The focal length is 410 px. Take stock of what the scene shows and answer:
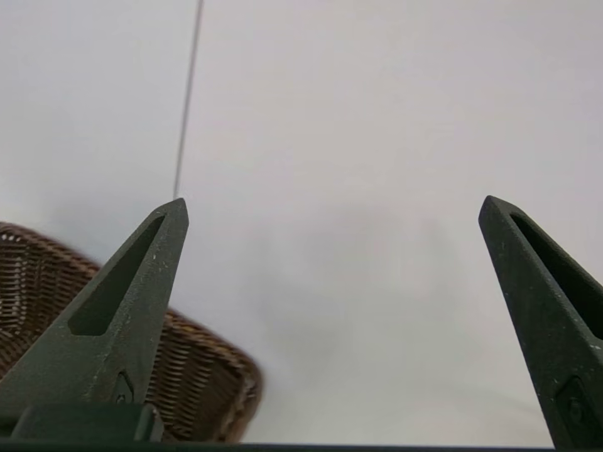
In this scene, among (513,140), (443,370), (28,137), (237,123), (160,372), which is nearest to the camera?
(513,140)

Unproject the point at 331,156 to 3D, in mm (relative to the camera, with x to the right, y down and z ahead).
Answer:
(18, -41, 244)

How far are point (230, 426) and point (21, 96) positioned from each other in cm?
32.8

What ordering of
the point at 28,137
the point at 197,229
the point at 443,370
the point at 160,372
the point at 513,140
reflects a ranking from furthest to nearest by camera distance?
the point at 28,137 → the point at 160,372 → the point at 197,229 → the point at 443,370 → the point at 513,140

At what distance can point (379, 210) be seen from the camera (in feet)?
0.782

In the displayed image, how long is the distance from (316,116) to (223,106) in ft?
0.220

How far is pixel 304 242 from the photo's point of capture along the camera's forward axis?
0.265 m

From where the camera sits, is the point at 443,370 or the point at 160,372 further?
the point at 160,372

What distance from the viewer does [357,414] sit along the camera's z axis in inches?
10.79

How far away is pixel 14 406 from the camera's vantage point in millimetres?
63

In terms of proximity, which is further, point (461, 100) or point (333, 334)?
point (333, 334)

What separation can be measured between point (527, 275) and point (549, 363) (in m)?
0.021

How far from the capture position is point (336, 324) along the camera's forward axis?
26.5 cm

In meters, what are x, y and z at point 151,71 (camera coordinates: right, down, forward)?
(-0.105, -0.108, 0.286)

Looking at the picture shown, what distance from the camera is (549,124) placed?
0.195 metres

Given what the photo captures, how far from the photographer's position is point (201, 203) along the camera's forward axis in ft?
0.969

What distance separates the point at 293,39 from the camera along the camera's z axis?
0.238m

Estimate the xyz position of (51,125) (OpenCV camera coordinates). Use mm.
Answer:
(-214, -86, 346)

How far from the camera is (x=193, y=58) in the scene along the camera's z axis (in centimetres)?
26.9

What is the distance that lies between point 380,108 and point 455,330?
5.17 inches

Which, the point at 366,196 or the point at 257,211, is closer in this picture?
the point at 366,196

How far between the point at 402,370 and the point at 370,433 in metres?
0.059

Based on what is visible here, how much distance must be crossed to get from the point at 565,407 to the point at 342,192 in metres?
0.174
